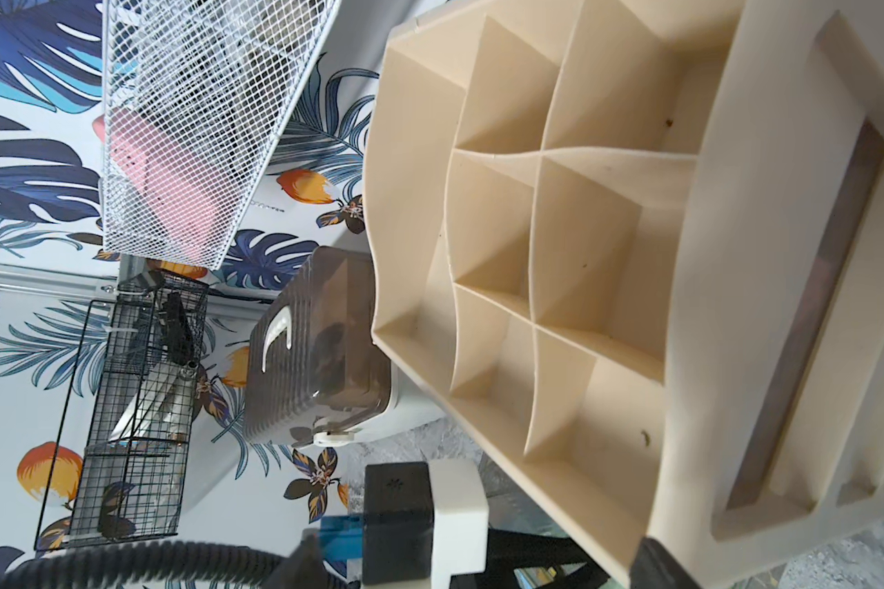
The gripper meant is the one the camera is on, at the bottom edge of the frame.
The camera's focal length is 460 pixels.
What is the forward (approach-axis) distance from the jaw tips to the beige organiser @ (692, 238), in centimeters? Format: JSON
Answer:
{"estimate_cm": 3.0}
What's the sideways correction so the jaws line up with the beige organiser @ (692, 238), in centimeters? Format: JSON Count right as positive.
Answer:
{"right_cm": 4.3}
